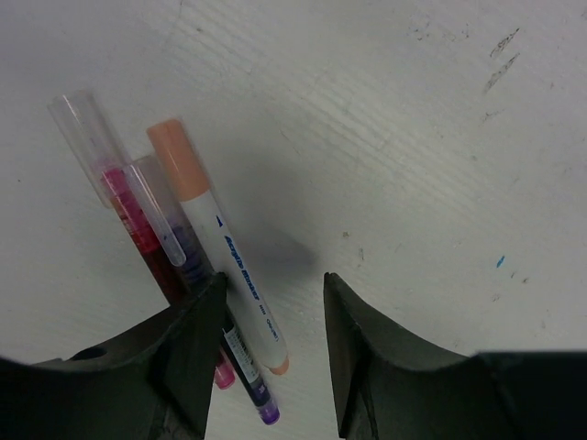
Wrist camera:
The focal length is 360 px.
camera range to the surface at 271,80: 5.4 inches
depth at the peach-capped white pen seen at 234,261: 6.0 inches
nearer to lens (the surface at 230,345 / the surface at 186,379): the surface at 186,379
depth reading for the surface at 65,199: 5.6 inches
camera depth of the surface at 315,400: 7.2 inches
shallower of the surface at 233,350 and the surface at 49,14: the surface at 49,14
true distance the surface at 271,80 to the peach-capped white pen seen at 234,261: 3.0 inches
